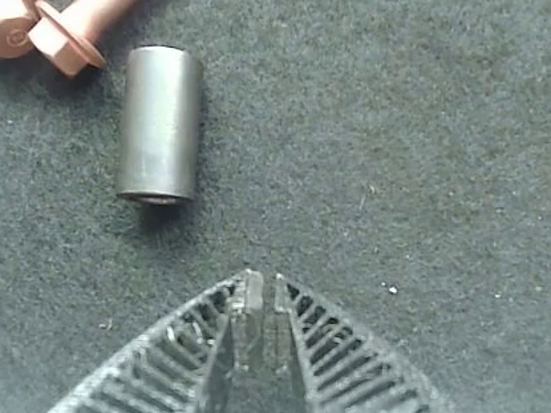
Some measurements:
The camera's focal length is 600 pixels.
**What's the metal cylinder's width in centimetres? Reply in plain English.**
The real-world width of the metal cylinder is close to 1.9 cm.

**What length does the metal cylinder have in centimetres? Reply in plain English.**
Physically, the metal cylinder is about 3.7 cm in length.

**Say the depth of the metal cylinder. Give it in centimetres. Reply in plain English.**
The metal cylinder has a depth from the camera of 14.3 cm.

